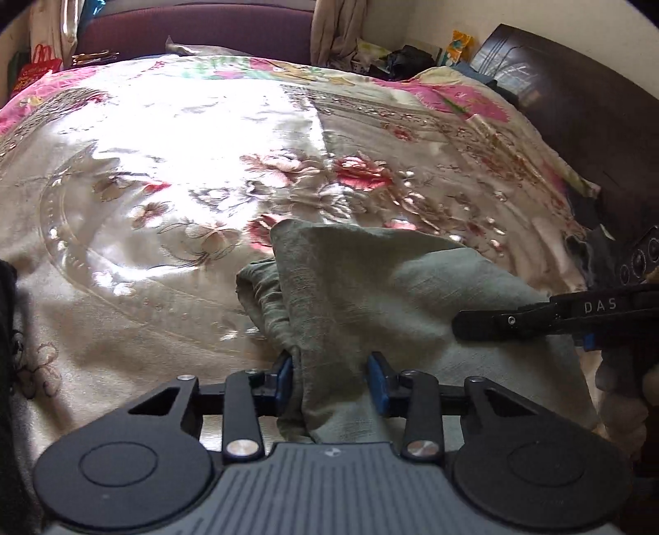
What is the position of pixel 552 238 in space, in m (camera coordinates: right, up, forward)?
(0.437, 0.096, 0.493)

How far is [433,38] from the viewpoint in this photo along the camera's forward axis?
151.3 centimetres

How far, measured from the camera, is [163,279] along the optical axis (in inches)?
7.95

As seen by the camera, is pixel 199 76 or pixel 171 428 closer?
pixel 171 428

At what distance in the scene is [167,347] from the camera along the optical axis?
0.17 metres

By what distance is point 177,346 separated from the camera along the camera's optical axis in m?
0.18

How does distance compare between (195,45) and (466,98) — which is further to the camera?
(195,45)

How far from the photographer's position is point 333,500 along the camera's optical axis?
0.151ft

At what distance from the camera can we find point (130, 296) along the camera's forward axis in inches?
7.30

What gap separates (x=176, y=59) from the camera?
743 mm

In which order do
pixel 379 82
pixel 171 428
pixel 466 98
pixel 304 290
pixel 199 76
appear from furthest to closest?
pixel 379 82
pixel 466 98
pixel 199 76
pixel 304 290
pixel 171 428

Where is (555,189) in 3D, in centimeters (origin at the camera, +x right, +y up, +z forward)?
(62.1, 27.0, 65.7)

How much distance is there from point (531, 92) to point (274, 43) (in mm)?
1578

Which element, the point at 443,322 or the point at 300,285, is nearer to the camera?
the point at 300,285

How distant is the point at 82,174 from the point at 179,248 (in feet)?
0.62

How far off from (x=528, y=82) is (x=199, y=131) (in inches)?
54.90

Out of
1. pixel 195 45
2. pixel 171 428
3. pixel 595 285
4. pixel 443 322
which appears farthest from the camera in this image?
pixel 195 45

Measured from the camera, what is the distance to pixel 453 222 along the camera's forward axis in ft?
1.30

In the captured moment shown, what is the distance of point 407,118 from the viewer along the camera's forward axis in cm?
70.0

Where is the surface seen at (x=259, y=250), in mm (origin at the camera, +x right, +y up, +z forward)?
(-58, 28, 240)

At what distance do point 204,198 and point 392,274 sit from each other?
20.6 cm

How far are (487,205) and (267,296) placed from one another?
46.8 cm

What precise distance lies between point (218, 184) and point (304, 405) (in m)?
0.27
